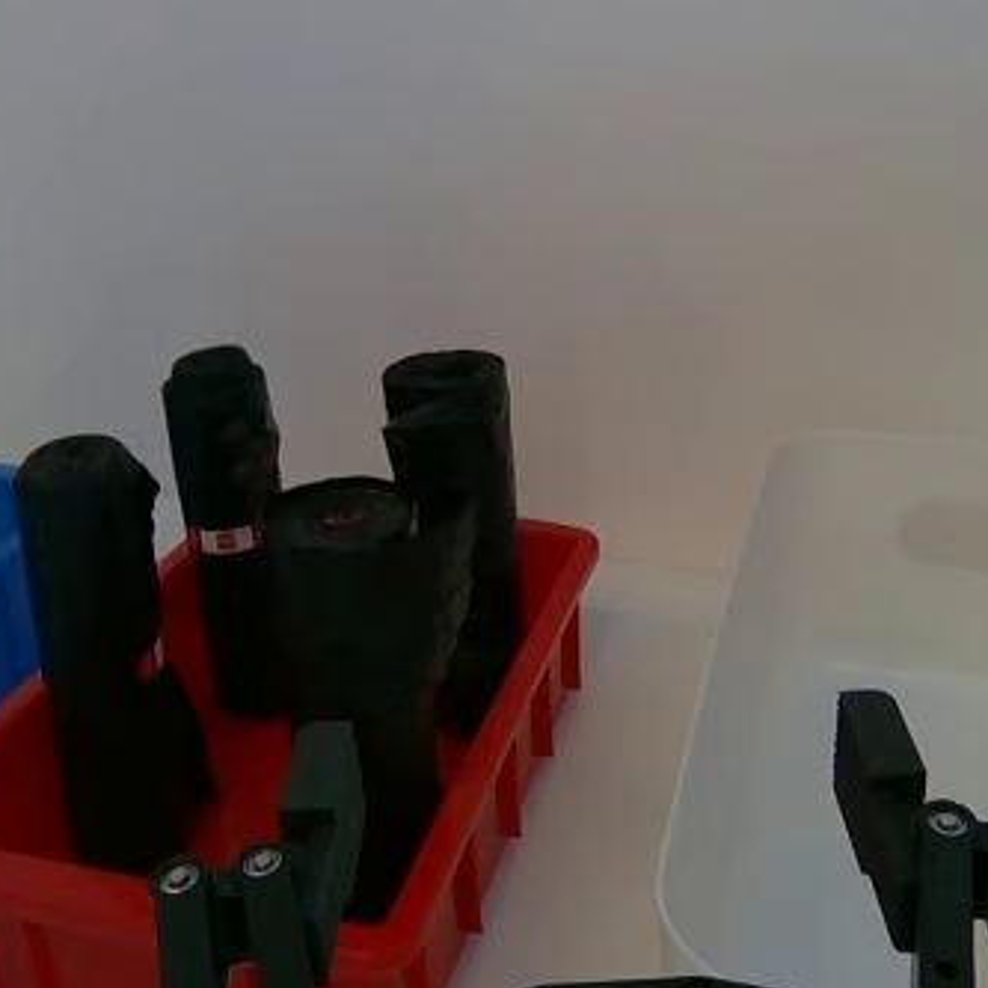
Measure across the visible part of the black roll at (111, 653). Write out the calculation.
Physical size: about 3.6 cm
Edge pixels: (44, 665), (158, 645)
Apparent size = sqrt((158 - 44)^2 + (665 - 645)^2) = 116 px
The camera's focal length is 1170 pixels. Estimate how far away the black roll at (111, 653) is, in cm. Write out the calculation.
Depth = focal length * physical size / apparent size = 1170 * 3.6 / 116 = 36.3 cm
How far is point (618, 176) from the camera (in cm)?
55.0
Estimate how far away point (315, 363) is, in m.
0.642
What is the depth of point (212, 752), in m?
0.481
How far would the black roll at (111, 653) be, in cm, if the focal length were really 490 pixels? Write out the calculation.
Depth = focal length * physical size / apparent size = 490 * 3.6 / 116 = 15.2 cm
